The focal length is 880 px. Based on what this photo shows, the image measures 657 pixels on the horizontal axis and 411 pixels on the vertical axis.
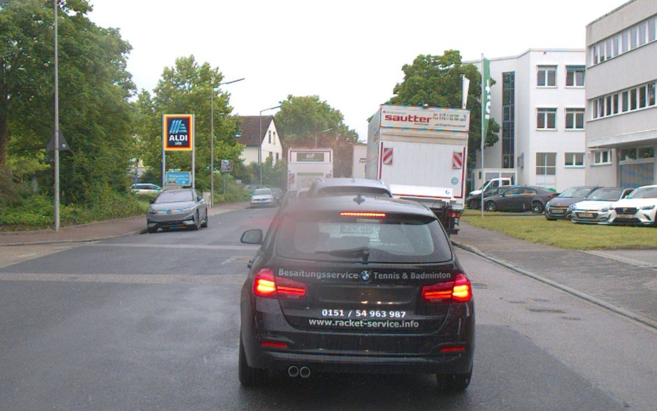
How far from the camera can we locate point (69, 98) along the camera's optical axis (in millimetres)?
30456

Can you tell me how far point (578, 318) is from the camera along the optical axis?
11024mm

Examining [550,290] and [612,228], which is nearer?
[550,290]

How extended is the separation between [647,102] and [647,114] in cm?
108

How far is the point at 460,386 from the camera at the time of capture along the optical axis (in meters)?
5.93

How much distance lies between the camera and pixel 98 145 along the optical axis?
36.7m

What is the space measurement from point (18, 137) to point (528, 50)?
2073 inches

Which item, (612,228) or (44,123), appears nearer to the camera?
(612,228)

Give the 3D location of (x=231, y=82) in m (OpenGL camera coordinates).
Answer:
(-7.00, 8.48, -63.29)

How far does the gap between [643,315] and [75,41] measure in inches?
961

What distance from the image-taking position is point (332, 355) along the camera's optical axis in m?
5.88

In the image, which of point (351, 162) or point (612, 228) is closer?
point (612, 228)

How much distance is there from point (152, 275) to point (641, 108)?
1764 inches

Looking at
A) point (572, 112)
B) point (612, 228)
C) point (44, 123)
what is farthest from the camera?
point (572, 112)

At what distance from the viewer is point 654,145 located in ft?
171

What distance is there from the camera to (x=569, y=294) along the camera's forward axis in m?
13.8

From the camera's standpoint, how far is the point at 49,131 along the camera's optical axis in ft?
114

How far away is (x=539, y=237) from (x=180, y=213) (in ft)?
43.7

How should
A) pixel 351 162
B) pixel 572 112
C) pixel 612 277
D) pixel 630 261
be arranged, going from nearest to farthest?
pixel 612 277
pixel 630 261
pixel 351 162
pixel 572 112

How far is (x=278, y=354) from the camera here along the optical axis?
19.5 feet

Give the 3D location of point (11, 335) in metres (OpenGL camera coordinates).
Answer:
(-3.22, -1.25, -8.87)

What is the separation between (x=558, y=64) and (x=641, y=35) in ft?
74.3

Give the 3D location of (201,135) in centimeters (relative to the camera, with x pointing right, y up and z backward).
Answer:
(-1039, 543, -7157)
